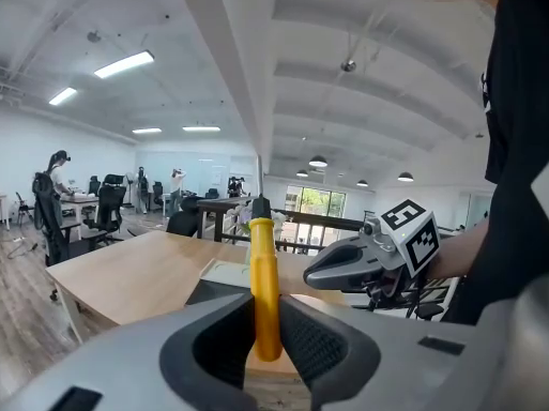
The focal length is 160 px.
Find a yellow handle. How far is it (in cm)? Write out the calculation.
Pixel: (264, 285)
Opposite edges: (250, 290), (278, 288)
Size in pixels = sqrt((278 - 250)^2 + (290 - 288)^2) = 28 px
Actual size ≈ 1.9 cm
Depth = focal length * actual size / size in pixels = 160 * 1.9 / 28 = 10.9 cm
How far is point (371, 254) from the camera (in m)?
0.212
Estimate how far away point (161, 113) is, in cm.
395.3
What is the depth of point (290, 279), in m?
0.707
